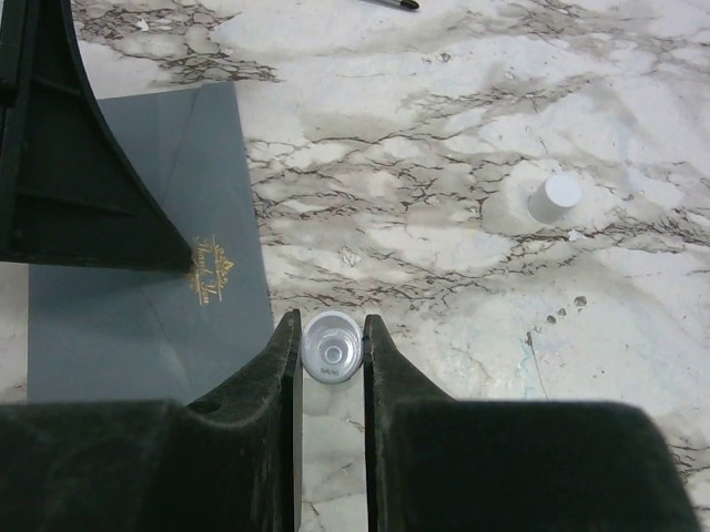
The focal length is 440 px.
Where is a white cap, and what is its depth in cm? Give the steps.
Location: (558, 194)
Opposite edges: (542, 185), (567, 210)
Size in pixels = sqrt((567 - 542)**2 + (210 - 185)**2) = 35 px
Physical size ~ 1.8 cm
Depth = focal length * physical size / size in pixels = 440 * 1.8 / 35 = 22.6 cm
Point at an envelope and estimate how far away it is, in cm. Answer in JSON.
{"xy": [117, 335], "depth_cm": 20.2}
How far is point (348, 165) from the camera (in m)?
0.241
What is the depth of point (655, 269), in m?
0.234
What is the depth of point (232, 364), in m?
0.202
